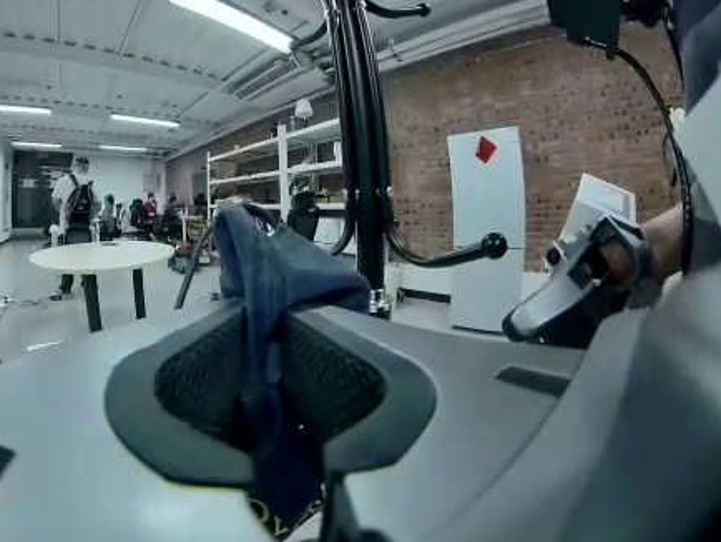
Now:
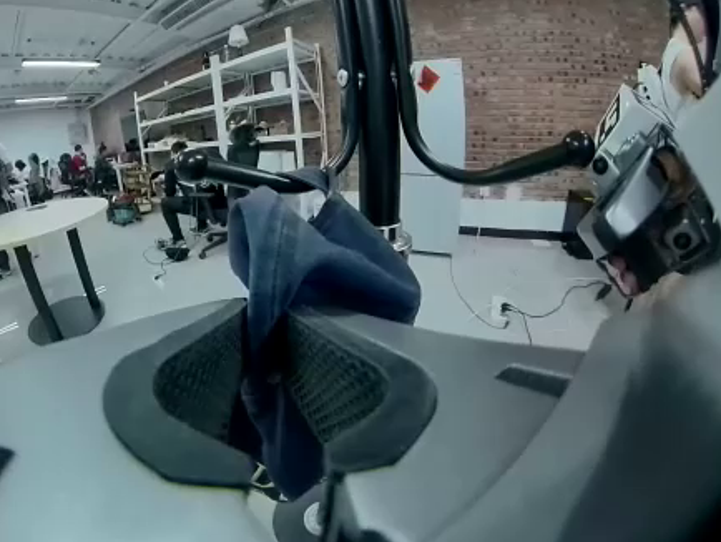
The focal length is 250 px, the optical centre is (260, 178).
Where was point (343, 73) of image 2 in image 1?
[344, 192]
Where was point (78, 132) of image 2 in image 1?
[152, 181]
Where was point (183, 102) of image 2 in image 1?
[251, 165]
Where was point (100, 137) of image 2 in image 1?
[171, 188]
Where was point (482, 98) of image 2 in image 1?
[544, 164]
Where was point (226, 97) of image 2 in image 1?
[291, 163]
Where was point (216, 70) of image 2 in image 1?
[283, 138]
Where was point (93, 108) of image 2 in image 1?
[168, 162]
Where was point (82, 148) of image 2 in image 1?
[154, 196]
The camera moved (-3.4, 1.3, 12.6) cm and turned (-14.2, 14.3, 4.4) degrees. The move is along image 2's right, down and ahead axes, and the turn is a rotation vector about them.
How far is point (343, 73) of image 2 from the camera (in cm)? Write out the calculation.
Same point in image 1: (344, 192)
Lens distortion: small
Corrected for the turn = (344, 192) rotated by (14.2, -14.3, -4.4) degrees = (278, 126)
Parallax in x = 278 - 343 = -65 px
Pixels from centre = 278 - 260 = 18 px
Depth = (focal length * move right - pixels from centre * move ahead) / parallax = (250 * (-3.4) - 18 * 12.6) / (-65) = (-850 - 226.8) / (-65) = -1076.8 / (-65) = 16.6 cm
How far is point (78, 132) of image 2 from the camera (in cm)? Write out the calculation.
Same point in image 1: (152, 181)
Lens distortion: too large to triangulate
Estimated depth: about 507.9 cm
